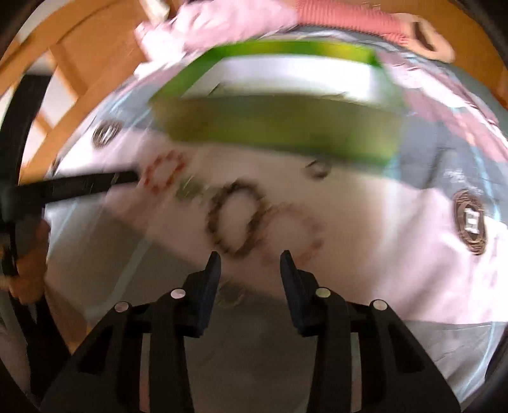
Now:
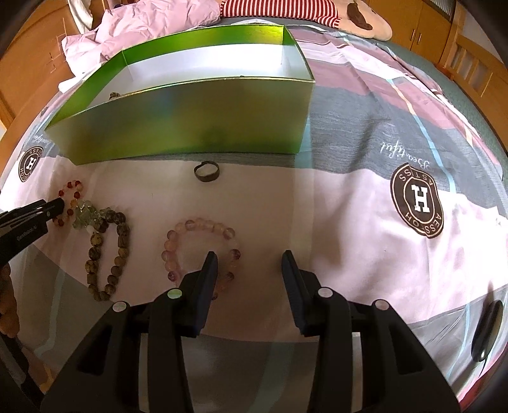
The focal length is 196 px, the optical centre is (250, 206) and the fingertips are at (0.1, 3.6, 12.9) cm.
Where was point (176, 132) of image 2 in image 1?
[279, 132]
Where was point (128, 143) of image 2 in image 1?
[231, 132]
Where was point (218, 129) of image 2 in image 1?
[317, 136]
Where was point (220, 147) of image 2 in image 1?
[317, 150]
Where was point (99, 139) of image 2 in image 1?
[205, 124]
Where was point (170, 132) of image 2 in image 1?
[273, 131]
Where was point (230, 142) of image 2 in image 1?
[326, 148]
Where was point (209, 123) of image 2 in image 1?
[308, 130]
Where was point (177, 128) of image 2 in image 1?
[280, 129]
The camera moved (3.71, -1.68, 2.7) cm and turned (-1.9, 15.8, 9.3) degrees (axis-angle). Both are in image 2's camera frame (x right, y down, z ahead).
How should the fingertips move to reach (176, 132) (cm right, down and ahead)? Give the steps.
In image 1: (279, 132)
Lens distortion: too large to triangulate
Depth ~ 14.2 cm
Right of the camera ~ -6.0 cm
Down from the camera ~ -6.0 cm
Offset = (right, down, depth) - fingertips = (-6.0, -6.0, 14.2) - (0.1, 3.6, 12.9) = (-6.1, -9.6, 1.3) cm
Between the fingers? no
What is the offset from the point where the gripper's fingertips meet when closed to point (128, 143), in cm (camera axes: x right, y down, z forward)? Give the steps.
In image 1: (231, 132)
Lens distortion: too large to triangulate
Depth ~ 14.9 cm
Right of the camera ~ -11.4 cm
Down from the camera ~ -5.9 cm
Offset = (right, down, depth) - fingertips = (-11.4, -5.9, 14.9) - (0.1, 3.6, 12.9) = (-11.5, -9.5, 2.0) cm
Between the fingers? no
